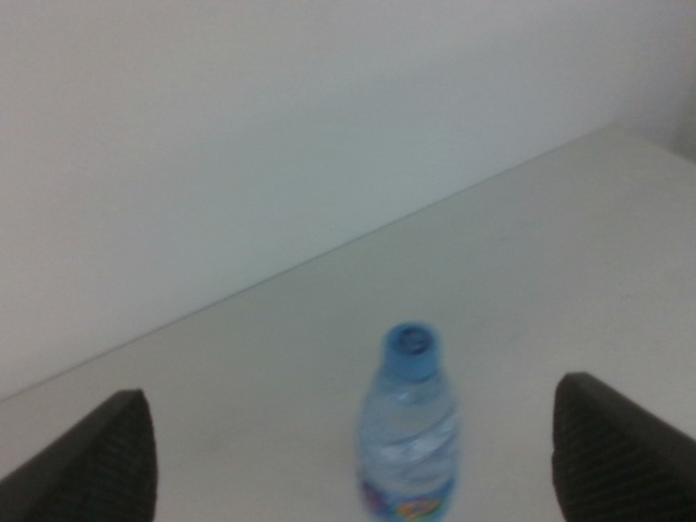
left or right of the gripper, the bottle? -> Right
